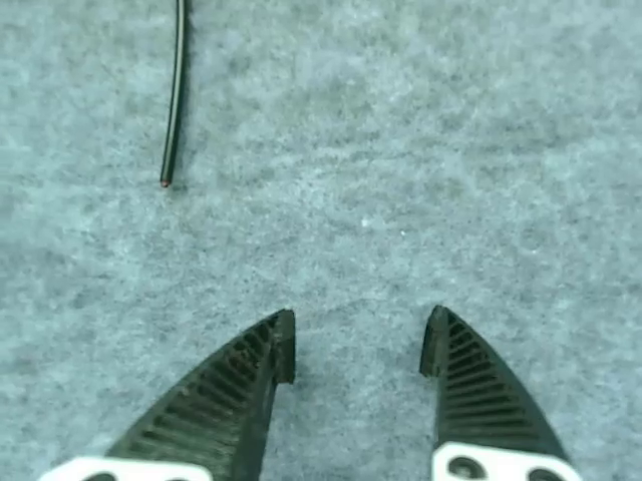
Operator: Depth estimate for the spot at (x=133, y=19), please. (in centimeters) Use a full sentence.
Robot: In this image, the depth of the spot at (x=133, y=19) is roughly 14 centimeters.
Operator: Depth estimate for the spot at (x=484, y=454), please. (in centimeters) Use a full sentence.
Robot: In this image, the depth of the spot at (x=484, y=454) is roughly 8 centimeters.
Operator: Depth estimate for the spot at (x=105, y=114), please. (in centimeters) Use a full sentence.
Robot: In this image, the depth of the spot at (x=105, y=114) is roughly 14 centimeters.
